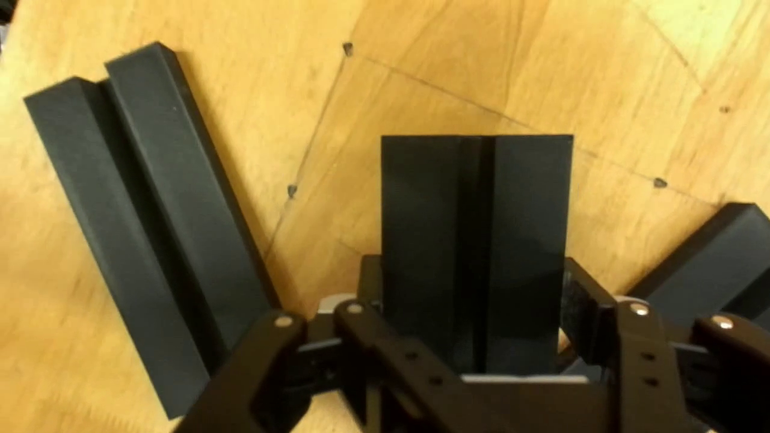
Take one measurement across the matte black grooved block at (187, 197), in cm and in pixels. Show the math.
True size ≈ 3.0 cm
Edges: (161, 209), (227, 181)
Apparent size = √((227 − 161)² + (209 − 181)²) = 72 px
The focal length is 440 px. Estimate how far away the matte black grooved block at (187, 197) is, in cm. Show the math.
Depth = focal length × true size / apparent size = 440 × 3.0 / 72 = 18.3 cm
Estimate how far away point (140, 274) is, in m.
0.192
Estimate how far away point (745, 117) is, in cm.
19.7
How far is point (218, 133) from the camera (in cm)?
20.1
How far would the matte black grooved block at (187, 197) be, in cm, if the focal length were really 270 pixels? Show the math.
Depth = focal length × true size / apparent size = 270 × 3.0 / 72 = 11.2 cm
